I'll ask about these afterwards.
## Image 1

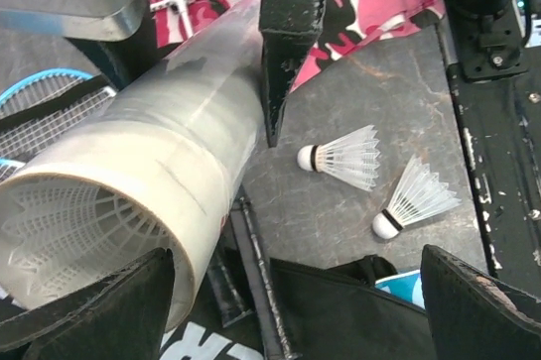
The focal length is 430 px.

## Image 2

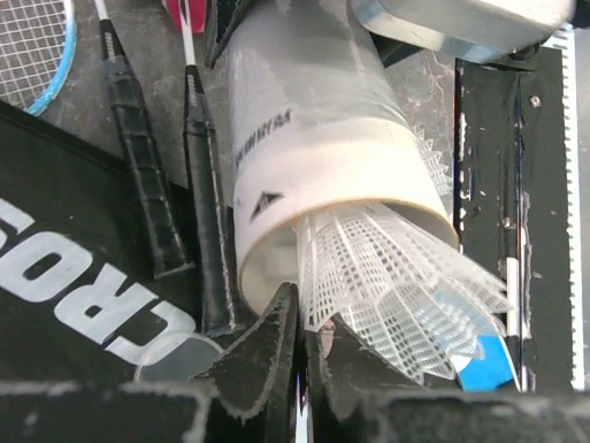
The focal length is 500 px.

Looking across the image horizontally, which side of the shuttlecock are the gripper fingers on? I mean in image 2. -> left
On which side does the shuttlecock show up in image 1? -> right
